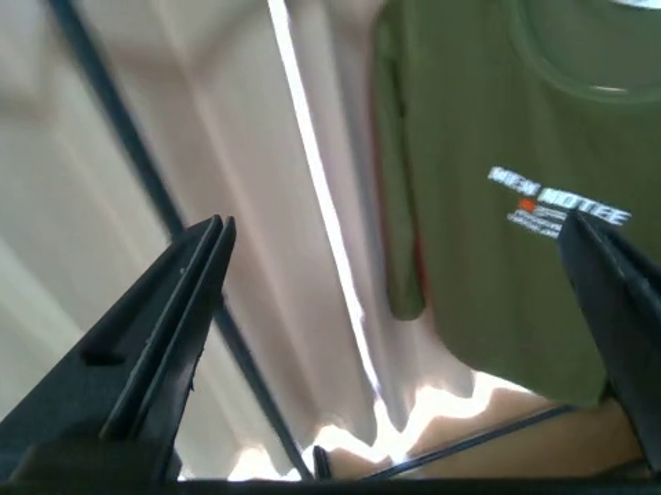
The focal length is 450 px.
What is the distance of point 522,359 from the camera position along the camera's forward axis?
0.568m

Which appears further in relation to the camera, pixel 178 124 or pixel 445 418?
pixel 445 418

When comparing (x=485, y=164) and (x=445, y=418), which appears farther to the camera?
(x=445, y=418)

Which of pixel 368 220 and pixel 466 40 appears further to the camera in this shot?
pixel 368 220

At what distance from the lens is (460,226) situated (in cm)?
48.6

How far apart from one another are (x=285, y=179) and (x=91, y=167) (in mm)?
209

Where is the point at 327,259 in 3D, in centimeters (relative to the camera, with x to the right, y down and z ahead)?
(-0.3, 1.6, 64.5)

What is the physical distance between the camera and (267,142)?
1.692 feet

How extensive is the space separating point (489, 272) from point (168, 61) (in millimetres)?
404

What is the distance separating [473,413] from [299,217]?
0.741m

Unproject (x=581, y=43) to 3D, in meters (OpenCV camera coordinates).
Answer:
(0.182, -0.149, 0.311)

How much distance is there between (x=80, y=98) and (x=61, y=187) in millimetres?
105

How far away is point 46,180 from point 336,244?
34.7cm

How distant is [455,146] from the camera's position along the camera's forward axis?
1.406 feet

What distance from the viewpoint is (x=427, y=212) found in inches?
19.99

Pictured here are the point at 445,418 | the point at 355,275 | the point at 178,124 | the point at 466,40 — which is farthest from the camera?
the point at 445,418

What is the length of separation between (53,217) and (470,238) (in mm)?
471

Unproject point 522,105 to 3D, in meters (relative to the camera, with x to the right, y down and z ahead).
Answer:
(0.159, -0.118, 0.360)

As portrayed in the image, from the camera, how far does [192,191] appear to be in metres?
0.566

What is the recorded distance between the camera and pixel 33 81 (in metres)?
0.436

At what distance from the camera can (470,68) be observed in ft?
1.222

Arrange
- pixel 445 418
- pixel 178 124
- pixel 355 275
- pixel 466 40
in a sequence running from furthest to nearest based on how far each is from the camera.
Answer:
pixel 445 418, pixel 355 275, pixel 178 124, pixel 466 40

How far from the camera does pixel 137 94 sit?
48.1 cm
